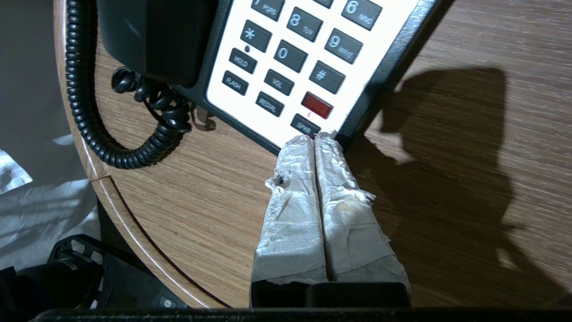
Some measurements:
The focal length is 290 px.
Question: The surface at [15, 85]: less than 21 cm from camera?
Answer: No

